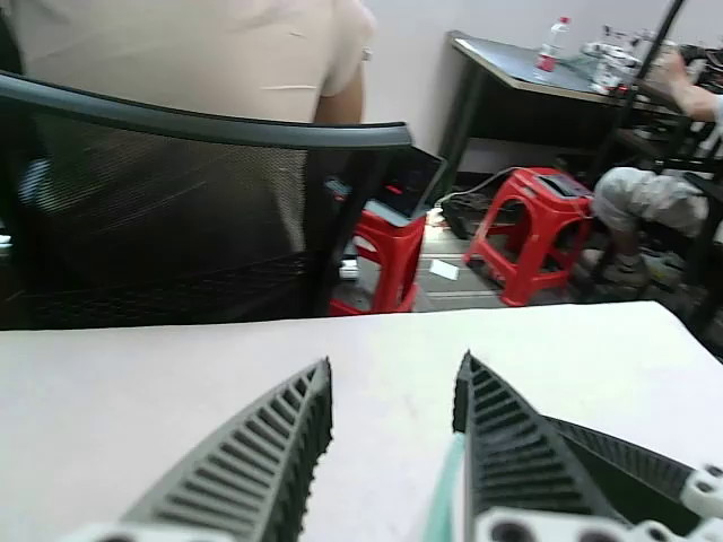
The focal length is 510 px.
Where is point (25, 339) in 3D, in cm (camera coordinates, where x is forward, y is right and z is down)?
(47.3, -31.1, 6.0)

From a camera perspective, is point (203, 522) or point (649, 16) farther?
point (649, 16)

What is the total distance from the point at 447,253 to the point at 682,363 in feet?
5.202

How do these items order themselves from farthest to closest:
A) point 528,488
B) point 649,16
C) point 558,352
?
1. point 649,16
2. point 558,352
3. point 528,488

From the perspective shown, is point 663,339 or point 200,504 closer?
point 200,504

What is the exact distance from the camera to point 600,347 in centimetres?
59.0

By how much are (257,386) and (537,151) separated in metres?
2.496

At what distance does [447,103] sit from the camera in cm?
247.8

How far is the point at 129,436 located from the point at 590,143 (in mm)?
2697

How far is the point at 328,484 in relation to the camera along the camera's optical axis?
1.341 feet

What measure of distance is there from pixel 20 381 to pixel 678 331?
71.5cm

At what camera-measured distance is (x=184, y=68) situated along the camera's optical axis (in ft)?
1.762

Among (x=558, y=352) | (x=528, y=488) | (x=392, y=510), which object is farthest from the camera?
(x=558, y=352)

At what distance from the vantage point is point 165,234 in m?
0.614

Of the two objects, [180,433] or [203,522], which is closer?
[203,522]

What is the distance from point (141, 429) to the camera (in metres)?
0.420

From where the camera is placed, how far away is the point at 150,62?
1.726 feet

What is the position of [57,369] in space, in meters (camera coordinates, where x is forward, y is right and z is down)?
(0.453, -0.270, 0.085)

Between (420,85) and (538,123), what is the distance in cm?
59.5

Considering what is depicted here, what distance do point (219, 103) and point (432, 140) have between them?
2126mm

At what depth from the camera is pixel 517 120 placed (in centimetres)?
242.1

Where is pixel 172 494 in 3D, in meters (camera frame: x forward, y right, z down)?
(0.088, -0.033, 0.038)

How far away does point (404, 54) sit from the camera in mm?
2301
